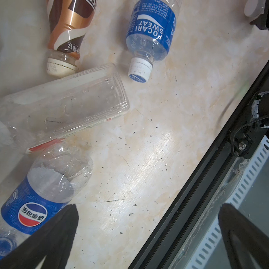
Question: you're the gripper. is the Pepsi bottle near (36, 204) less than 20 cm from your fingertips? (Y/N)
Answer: Y

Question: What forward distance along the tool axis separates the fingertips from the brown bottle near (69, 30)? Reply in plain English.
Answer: Along where the gripper points, the separation between its tips and the brown bottle near (69, 30) is 14.9 cm.

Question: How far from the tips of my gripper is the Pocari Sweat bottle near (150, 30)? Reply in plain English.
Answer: The Euclidean distance from the gripper fingertips to the Pocari Sweat bottle near (150, 30) is 18.8 cm.

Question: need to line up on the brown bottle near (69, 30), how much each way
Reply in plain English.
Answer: Lining up the fingers on the brown bottle near (69, 30) means moving them 9.1 cm left and 10.5 cm up.

